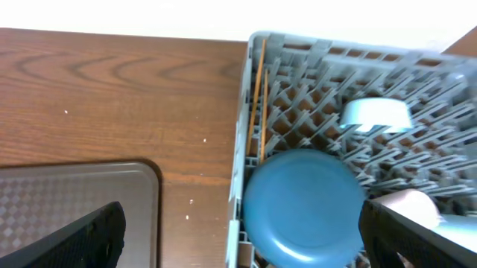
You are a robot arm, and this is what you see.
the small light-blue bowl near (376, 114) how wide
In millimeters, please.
That'd be about 47 millimeters.
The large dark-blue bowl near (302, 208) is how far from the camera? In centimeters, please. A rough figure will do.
The depth is 35 centimeters.
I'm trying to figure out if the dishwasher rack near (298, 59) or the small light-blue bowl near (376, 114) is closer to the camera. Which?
The small light-blue bowl sits closer.
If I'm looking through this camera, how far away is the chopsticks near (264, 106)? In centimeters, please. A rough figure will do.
Roughly 50 centimeters.
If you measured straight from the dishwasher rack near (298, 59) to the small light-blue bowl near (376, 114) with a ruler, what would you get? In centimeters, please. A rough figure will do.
approx 20 centimeters
